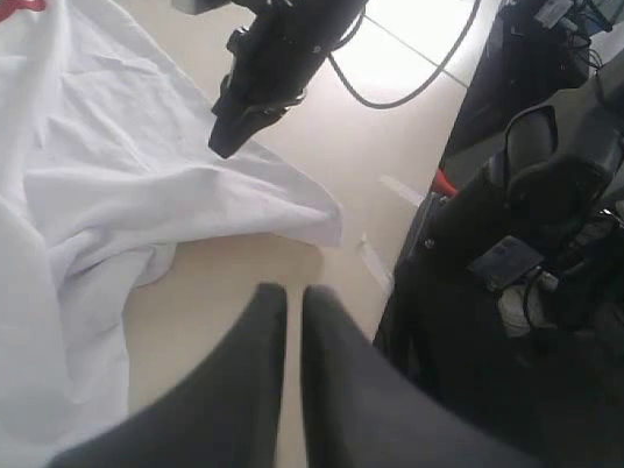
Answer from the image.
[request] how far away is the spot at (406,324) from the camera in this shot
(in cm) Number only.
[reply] 53.1
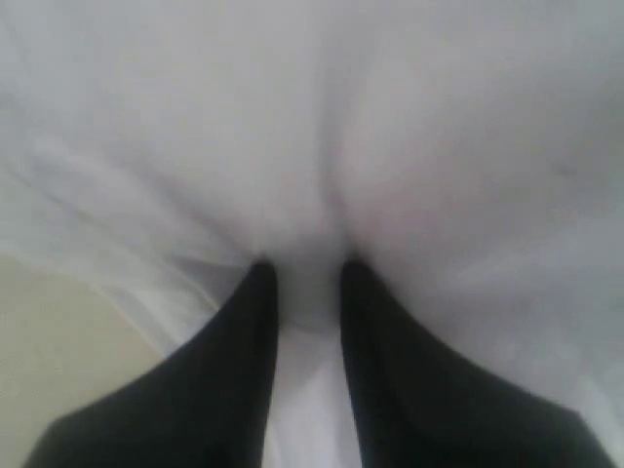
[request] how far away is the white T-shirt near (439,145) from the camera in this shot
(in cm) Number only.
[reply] 11.8
